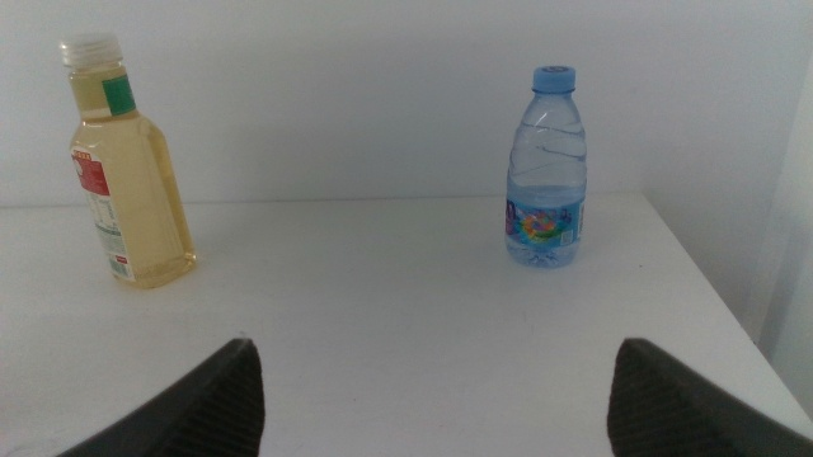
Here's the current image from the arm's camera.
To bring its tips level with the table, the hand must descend eighteen centimetres.
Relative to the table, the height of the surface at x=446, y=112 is ten centimetres.
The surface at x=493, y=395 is zero centimetres above the table.
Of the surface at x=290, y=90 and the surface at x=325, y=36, the surface at x=290, y=90 is lower.
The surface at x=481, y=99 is eleven centimetres above the table.
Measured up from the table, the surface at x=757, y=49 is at fifteen centimetres.
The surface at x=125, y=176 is eleven centimetres above the table.
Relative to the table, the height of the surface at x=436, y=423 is zero centimetres.
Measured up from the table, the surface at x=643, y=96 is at eleven centimetres.
